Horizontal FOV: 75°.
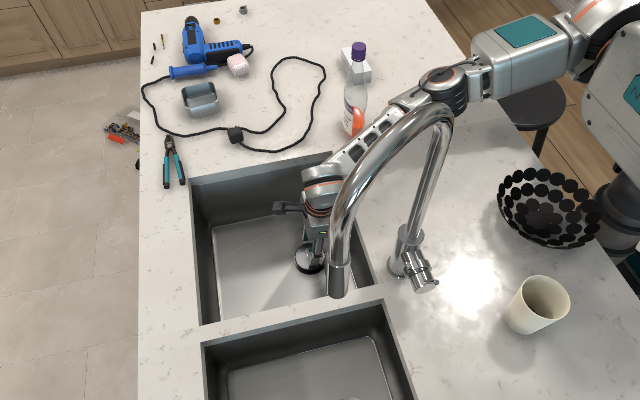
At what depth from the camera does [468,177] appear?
3.175 feet

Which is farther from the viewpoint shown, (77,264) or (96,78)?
(96,78)

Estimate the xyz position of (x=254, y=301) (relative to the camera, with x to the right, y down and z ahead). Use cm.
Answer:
(-16.3, 25.2, 103.7)

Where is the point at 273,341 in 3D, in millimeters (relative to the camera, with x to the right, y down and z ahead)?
(-95, 290, 855)

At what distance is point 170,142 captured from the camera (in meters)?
1.030

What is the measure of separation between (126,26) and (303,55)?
1783 mm

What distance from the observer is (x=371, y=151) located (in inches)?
15.79

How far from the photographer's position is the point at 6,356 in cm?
164.5

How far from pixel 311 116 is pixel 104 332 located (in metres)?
1.291

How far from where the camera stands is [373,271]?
84.2cm

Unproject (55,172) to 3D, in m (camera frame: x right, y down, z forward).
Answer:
(-1.380, -0.143, 2.180)

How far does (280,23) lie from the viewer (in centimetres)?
133.6

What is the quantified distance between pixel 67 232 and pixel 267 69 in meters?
1.394

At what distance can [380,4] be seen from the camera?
4.561 feet

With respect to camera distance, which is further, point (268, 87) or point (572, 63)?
point (268, 87)

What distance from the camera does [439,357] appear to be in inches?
29.07

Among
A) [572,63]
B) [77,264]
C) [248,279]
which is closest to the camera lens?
[572,63]

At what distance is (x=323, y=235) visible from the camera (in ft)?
3.006

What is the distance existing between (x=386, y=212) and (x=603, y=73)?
20.21 inches

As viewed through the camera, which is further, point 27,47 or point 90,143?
point 27,47

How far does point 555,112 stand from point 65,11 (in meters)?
2.531

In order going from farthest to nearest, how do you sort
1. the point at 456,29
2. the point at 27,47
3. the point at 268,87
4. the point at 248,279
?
the point at 456,29 → the point at 27,47 → the point at 268,87 → the point at 248,279

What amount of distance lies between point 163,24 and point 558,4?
284.5 cm
